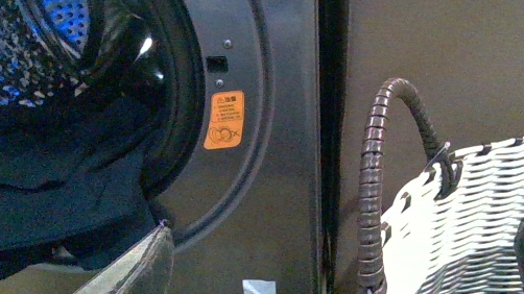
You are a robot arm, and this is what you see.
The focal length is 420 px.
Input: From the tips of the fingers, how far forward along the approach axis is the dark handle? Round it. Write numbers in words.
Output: six inches
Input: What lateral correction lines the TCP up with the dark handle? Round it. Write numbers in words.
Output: right two inches
